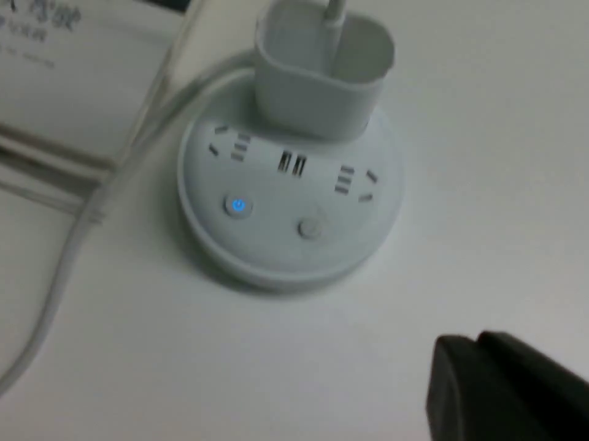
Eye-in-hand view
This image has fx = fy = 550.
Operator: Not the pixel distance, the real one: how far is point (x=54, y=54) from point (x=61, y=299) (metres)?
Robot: 0.143 m.
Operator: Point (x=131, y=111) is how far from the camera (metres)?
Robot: 0.316 m.
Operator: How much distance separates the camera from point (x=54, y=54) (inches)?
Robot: 12.5 in.
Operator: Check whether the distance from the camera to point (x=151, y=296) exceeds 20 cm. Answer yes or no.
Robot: Yes.
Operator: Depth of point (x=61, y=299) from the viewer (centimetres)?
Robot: 30.8 cm.
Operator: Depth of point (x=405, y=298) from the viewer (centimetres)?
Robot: 32.6 cm.
